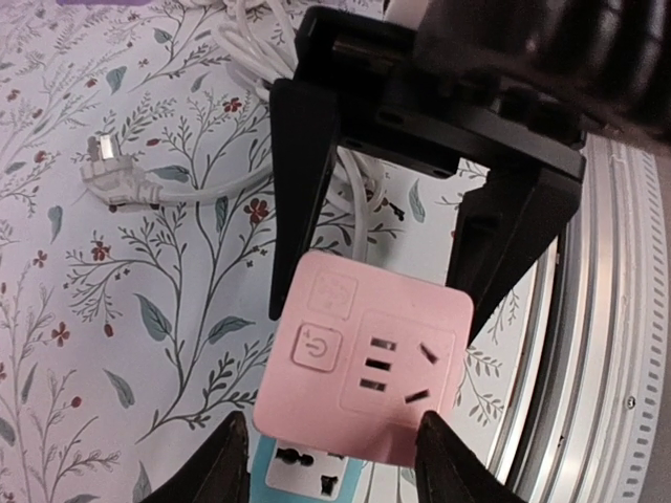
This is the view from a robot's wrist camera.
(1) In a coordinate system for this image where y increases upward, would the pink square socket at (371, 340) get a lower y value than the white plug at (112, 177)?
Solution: yes
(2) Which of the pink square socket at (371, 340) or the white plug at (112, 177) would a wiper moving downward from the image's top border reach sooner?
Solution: the white plug
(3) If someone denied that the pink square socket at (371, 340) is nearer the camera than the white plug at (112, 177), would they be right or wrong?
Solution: wrong
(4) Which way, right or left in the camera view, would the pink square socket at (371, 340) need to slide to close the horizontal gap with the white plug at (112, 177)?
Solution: left
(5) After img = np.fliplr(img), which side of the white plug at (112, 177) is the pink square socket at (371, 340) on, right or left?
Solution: left
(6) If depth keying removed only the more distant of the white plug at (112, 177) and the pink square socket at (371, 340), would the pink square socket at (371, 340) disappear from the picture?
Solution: no
